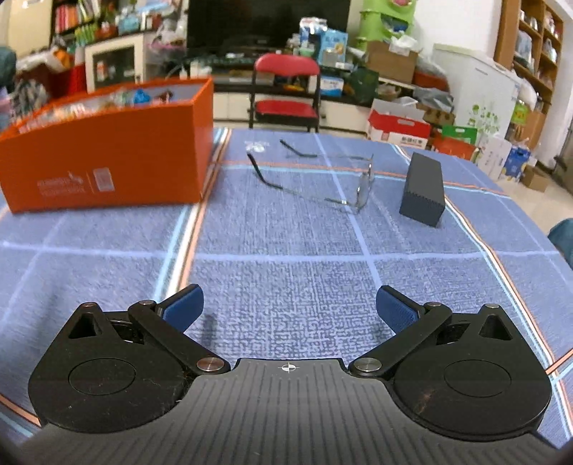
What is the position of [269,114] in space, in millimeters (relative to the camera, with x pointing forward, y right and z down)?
(1041, -100, -453)

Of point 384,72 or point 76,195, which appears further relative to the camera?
point 384,72

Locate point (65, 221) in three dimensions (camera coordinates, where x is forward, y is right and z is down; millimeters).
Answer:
(209, -245, -3)

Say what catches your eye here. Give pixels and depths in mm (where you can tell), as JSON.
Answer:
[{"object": "glasses", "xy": [363, 189]}, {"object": "orange box", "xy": [107, 157], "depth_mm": 201}, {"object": "dark case", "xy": [424, 188], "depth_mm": 279}]

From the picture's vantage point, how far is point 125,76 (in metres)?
1.285

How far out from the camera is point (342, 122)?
1.420m

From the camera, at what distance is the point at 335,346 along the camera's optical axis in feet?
0.512

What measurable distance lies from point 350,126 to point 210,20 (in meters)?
1.135

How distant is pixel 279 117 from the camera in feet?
3.443

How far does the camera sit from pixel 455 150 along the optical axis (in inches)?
53.22

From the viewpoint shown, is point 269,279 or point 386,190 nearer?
point 269,279

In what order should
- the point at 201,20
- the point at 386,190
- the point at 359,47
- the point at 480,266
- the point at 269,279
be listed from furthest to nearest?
the point at 359,47, the point at 201,20, the point at 386,190, the point at 480,266, the point at 269,279

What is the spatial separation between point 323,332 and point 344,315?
21 mm

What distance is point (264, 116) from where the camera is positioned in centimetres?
104.5

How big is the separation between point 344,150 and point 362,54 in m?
1.480

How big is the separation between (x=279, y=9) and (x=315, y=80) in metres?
0.568

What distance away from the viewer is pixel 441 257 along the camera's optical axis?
0.235 metres

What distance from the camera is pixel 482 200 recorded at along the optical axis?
1.161 feet
